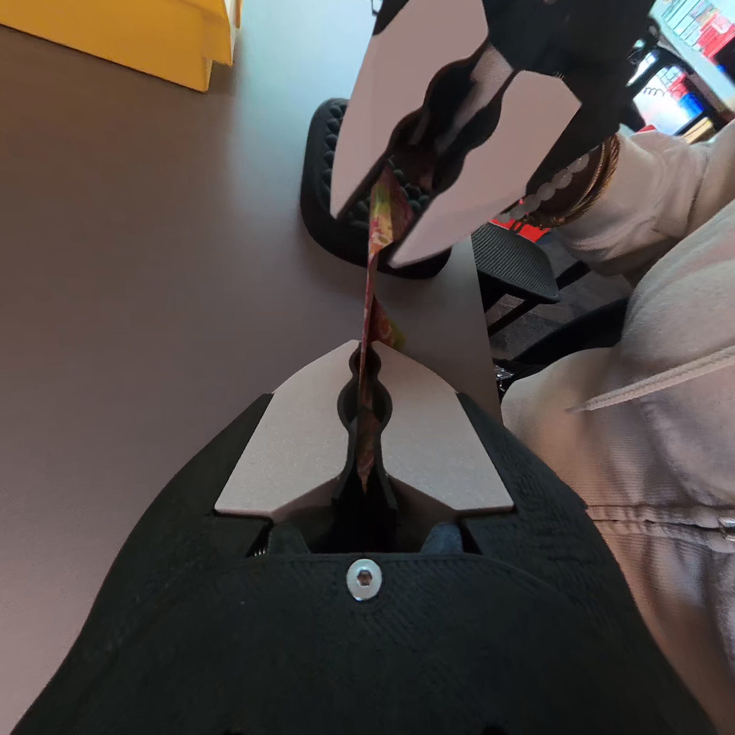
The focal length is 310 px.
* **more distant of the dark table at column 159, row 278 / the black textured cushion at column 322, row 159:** The black textured cushion.
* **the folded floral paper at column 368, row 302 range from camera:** 10.7 centimetres.
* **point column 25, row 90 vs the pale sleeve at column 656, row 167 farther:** The pale sleeve at column 656, row 167.
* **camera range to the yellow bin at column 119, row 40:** 20.8 centimetres.
